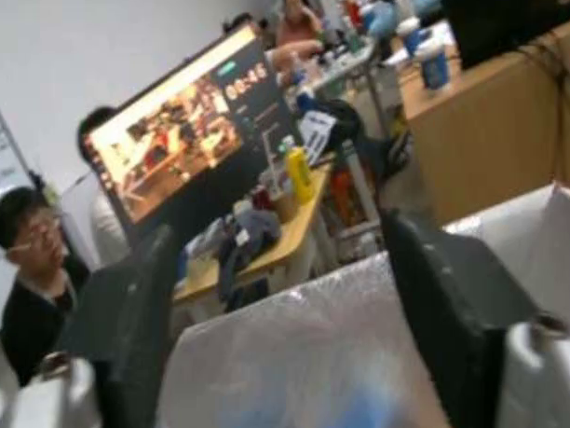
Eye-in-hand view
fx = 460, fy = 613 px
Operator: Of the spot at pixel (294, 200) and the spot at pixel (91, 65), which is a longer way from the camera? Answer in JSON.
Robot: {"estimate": "spot at pixel (91, 65)"}
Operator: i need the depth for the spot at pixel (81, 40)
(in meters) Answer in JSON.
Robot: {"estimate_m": 3.13}
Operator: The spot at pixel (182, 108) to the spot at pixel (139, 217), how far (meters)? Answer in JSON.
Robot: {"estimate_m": 0.27}
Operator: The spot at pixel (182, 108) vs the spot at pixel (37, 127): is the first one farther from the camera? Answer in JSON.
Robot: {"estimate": false}
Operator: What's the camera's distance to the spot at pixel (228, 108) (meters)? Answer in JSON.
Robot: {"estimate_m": 1.37}
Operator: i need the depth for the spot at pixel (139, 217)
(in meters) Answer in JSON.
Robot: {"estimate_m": 1.26}
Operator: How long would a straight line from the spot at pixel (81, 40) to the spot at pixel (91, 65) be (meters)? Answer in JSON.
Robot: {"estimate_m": 0.15}
